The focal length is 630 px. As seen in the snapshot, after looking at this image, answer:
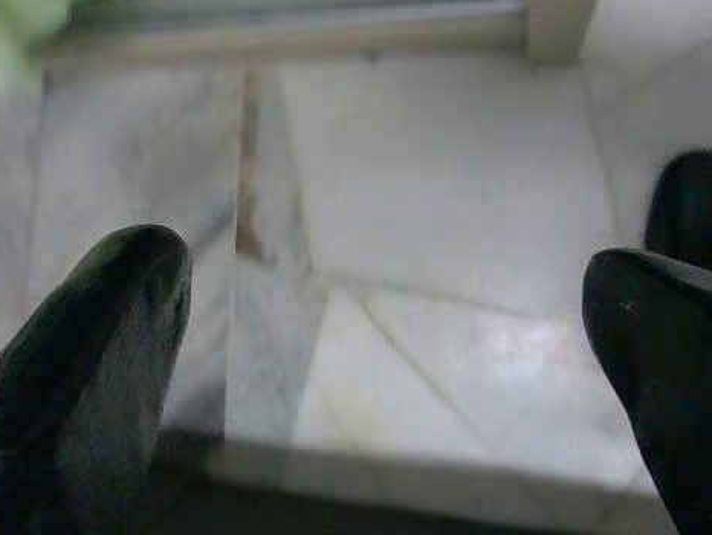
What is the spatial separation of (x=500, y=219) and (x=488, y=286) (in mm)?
70

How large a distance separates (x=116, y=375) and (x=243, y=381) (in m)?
0.66

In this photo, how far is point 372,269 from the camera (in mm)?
667

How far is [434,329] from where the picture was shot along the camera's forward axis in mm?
654

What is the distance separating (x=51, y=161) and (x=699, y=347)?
849 millimetres

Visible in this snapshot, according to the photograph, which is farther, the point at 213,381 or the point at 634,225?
the point at 213,381

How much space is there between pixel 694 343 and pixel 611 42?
1.933 ft

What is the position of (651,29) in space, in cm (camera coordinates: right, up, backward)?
(28.2, 22.6, -56.8)

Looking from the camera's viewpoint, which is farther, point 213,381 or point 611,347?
point 213,381

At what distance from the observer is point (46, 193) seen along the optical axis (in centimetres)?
79.6

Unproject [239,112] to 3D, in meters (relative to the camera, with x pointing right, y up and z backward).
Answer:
(-0.131, 0.175, -0.681)

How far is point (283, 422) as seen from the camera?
0.70m

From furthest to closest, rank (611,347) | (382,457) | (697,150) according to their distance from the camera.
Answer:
1. (382,457)
2. (697,150)
3. (611,347)

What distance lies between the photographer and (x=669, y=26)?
564mm

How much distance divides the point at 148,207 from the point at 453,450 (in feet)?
1.47

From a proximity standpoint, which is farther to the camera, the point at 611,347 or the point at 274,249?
the point at 274,249

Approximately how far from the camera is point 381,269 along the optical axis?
2.179 ft

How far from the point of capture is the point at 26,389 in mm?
62

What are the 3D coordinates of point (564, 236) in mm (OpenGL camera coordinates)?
(207, 31, -609)

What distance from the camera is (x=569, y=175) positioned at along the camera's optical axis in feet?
1.97

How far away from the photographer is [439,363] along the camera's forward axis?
0.65 meters

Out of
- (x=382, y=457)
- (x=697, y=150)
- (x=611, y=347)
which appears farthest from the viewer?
(x=382, y=457)

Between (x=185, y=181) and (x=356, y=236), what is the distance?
21.7 cm
